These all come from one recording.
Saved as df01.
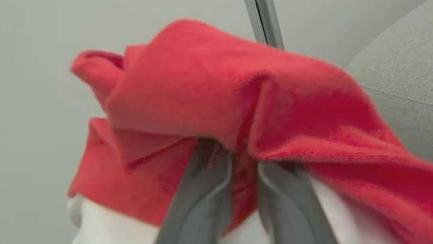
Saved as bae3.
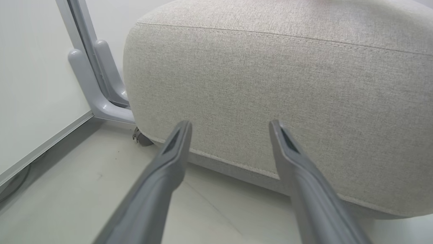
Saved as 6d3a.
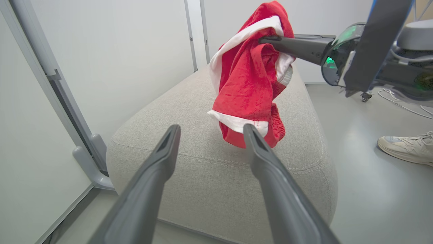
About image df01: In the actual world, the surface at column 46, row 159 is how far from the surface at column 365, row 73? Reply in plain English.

Straight-line distance, the surface at column 46, row 159 to the surface at column 365, row 73: 19.1 inches.

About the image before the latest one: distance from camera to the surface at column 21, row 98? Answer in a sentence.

The picture puts the surface at column 21, row 98 at a depth of 17.0 inches.

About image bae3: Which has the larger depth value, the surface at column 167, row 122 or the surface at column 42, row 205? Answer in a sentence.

Seen from the camera, of the surface at column 167, row 122 and the surface at column 42, row 205 the further one is the surface at column 42, row 205.

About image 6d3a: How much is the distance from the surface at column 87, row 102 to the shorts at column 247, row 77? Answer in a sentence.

As the crow flies, the surface at column 87, row 102 to the shorts at column 247, row 77 is 25.9 inches.

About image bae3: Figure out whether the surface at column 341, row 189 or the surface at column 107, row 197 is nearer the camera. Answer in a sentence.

Depth-wise, of the surface at column 107, row 197 and the surface at column 341, row 189, the nearer is the surface at column 341, row 189.

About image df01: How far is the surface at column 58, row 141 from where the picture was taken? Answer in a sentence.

From where the picture was taken, the surface at column 58, row 141 is about 22.9 inches away.

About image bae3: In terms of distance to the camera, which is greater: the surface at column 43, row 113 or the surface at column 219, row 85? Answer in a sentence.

Of the two, the surface at column 43, row 113 and the surface at column 219, row 85, the farther is the surface at column 43, row 113.

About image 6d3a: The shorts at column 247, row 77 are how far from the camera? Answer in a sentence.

The shorts at column 247, row 77 have a depth from the camera of 8.3 inches.

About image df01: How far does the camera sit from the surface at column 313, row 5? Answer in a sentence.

Looking through the camera, the surface at column 313, row 5 is about 32.7 inches away.

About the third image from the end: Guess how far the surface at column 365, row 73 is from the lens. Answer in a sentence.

In camera coordinates, the surface at column 365, row 73 has a depth of 21.1 inches.

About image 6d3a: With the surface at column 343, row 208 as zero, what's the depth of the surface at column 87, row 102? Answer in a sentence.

Along the depth axis, the surface at column 87, row 102 lies beyond the surface at column 343, row 208 by 3.6 inches.

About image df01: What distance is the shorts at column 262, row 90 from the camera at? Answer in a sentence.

Along the camera's viewing axis, the shorts at column 262, row 90 are 3.3 inches out.

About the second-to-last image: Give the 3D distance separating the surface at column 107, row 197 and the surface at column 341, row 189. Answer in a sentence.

distance from the surface at column 107, row 197 to the surface at column 341, row 189 is roughly 18.1 inches

